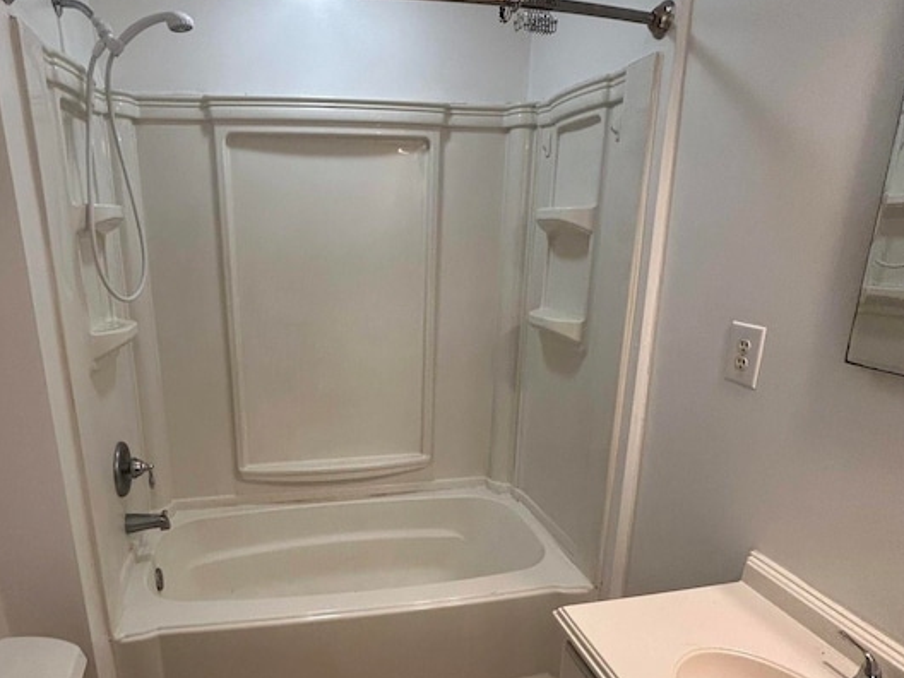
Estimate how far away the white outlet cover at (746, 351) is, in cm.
127.1
